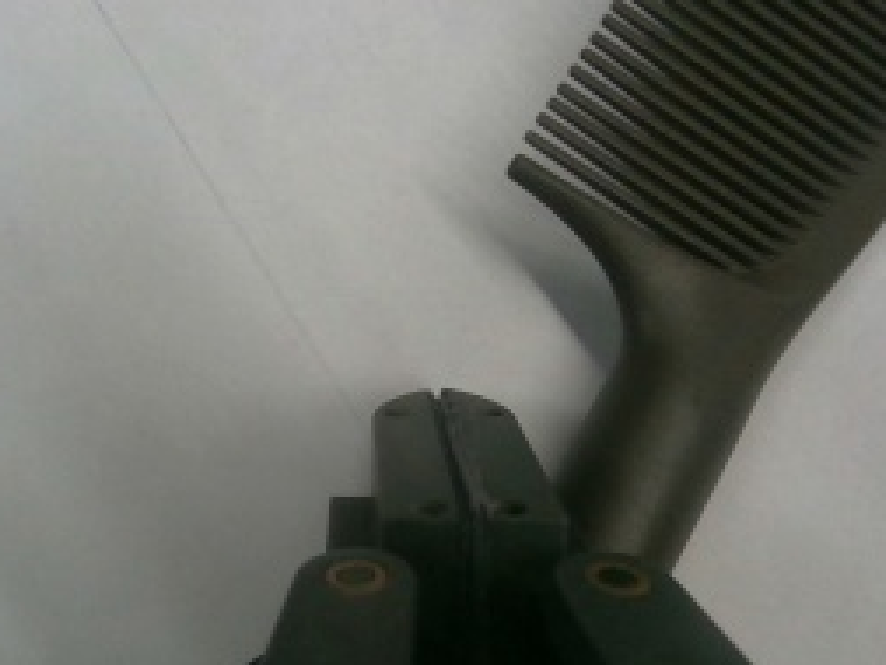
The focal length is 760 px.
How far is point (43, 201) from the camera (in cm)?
12.3
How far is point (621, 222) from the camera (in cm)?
10.3
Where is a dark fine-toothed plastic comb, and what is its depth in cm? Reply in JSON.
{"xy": [747, 117], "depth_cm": 10.5}
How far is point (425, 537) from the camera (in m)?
0.08
